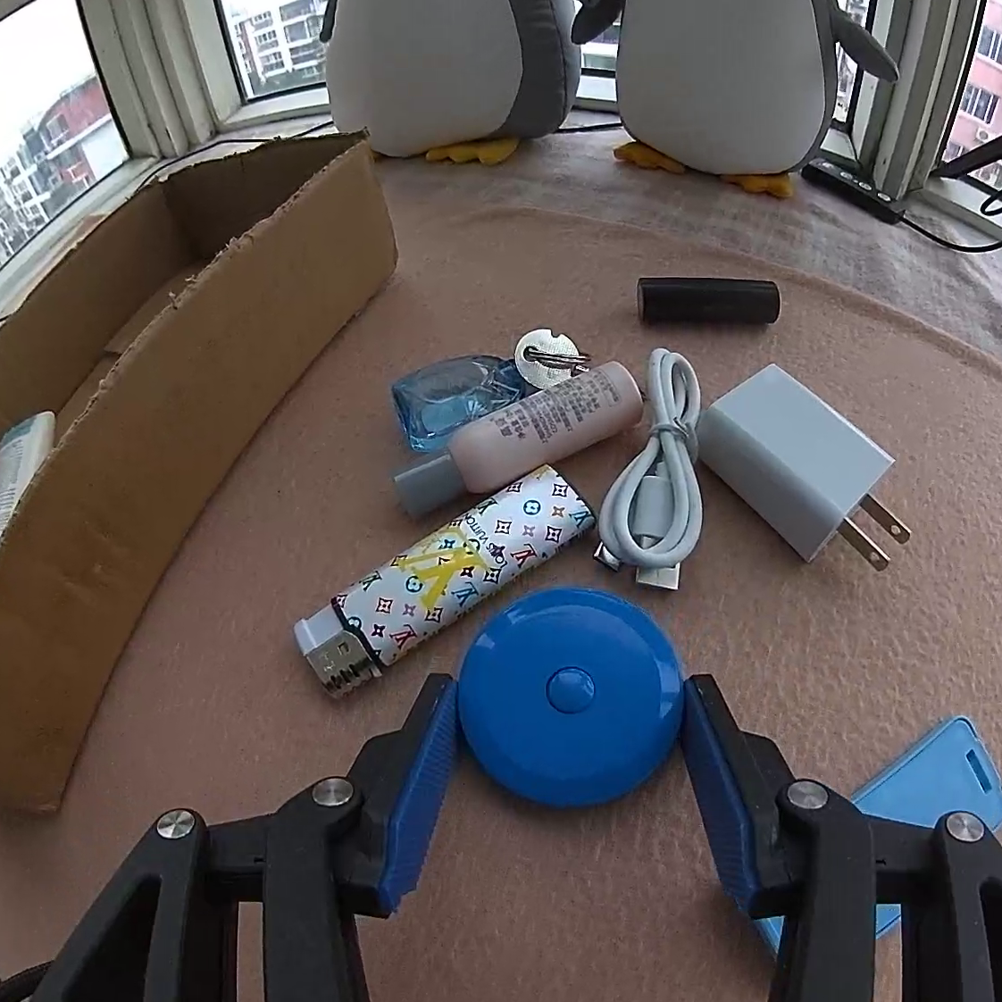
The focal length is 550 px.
Stitching this image onto the left end of a panorama, would the cardboard box near (165, 338) sit nearer the stitch line than the far edge? Format: JSON

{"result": "no"}

For a vector drawn from the blue round tape measure to the patterned lighter in image coordinates, does its horizontal component point right or left? Format: JSON

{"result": "left"}

Which should a helper touch first if told to work through the objects from left to right in this photo, the blue round tape measure or the patterned lighter? Format: JSON

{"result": "the patterned lighter"}

